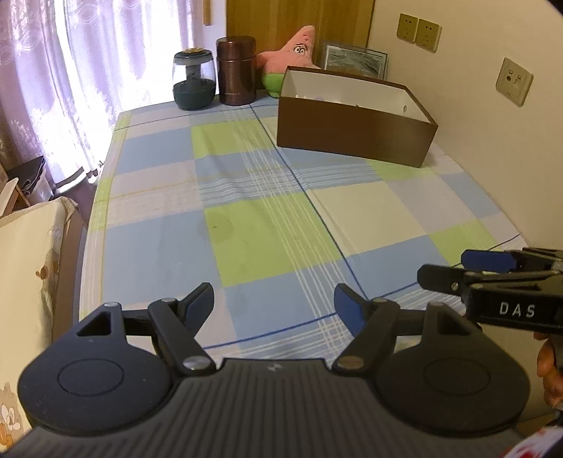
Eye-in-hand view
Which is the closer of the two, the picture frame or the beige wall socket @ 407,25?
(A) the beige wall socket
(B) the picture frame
(A)
